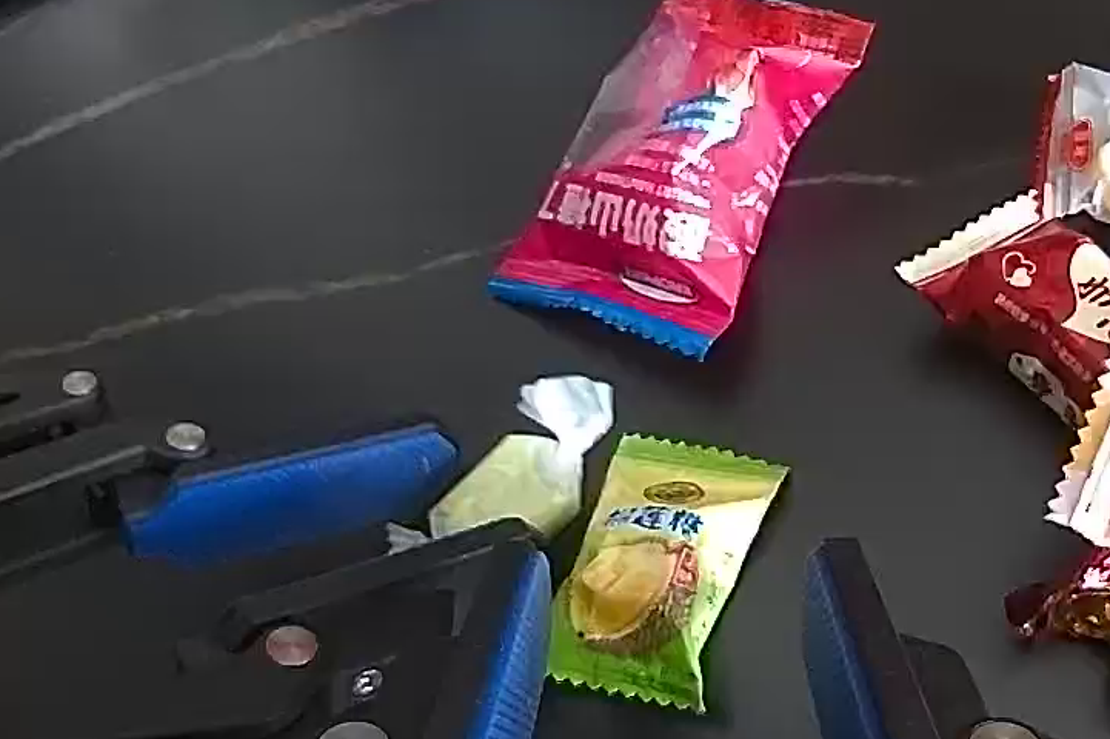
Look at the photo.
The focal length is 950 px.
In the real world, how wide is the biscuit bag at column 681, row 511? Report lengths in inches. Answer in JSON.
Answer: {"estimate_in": 1.0}
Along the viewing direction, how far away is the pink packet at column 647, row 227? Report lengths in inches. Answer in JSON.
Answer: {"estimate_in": 6.7}
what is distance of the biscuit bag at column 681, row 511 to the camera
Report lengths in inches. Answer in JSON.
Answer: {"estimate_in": 5.8}
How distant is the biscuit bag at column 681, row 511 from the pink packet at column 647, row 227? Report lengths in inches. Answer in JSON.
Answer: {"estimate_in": 2.0}
